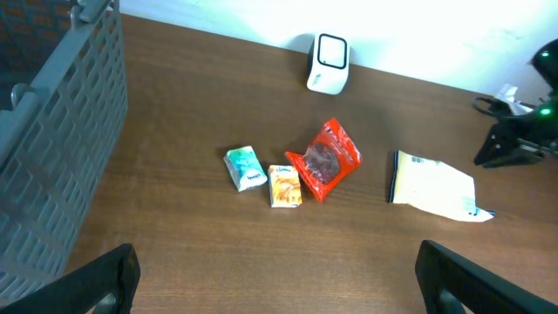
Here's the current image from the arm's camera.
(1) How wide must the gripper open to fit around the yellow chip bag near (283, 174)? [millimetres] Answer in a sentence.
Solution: The breadth of the yellow chip bag near (283, 174) is about 52mm.
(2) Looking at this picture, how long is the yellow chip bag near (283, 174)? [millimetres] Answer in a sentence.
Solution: At full length, the yellow chip bag near (283, 174) measures close to 74mm.
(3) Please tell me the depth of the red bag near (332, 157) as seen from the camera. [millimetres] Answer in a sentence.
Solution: The camera is separated from the red bag near (332, 157) by 557mm.
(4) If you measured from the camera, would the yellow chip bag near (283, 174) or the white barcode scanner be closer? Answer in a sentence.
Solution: Weighing the yellow chip bag near (283, 174) against the white barcode scanner for camera distance, the nearer is the yellow chip bag.
